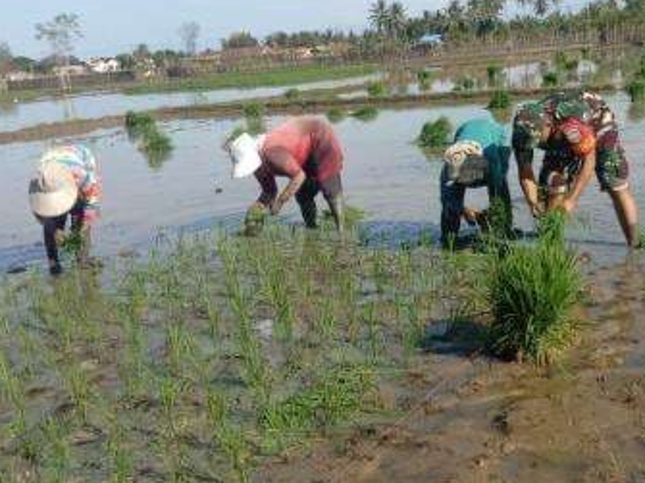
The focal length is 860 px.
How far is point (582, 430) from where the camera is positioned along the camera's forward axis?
3.52 m

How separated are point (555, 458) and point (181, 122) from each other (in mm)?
23216

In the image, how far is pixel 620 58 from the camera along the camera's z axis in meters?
36.8

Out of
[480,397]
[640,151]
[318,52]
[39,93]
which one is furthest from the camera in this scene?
[318,52]

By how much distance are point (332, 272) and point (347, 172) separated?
590 cm

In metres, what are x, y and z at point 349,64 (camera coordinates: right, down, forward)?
(1.98, -12.93, 62.38)

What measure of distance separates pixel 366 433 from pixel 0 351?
9.21ft

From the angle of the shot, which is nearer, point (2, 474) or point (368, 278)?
point (2, 474)

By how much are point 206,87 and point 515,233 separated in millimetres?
41995

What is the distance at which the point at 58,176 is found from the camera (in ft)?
22.6

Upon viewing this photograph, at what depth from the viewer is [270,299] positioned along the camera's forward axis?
19.0 feet

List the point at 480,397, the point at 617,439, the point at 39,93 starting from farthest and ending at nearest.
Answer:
the point at 39,93, the point at 480,397, the point at 617,439

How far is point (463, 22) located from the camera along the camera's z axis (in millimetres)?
68256

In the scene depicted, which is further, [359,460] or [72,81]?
[72,81]

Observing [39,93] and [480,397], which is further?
[39,93]

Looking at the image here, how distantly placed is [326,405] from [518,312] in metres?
1.06

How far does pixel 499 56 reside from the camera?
51588 mm

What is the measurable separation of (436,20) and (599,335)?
70.1 meters

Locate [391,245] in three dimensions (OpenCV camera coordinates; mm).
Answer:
(590, 31, 7269)

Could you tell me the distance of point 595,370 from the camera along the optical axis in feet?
13.4

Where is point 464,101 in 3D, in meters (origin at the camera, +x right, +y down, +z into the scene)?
(3.84, -3.80, 22.83)

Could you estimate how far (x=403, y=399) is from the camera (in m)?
4.11

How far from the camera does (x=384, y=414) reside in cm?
398
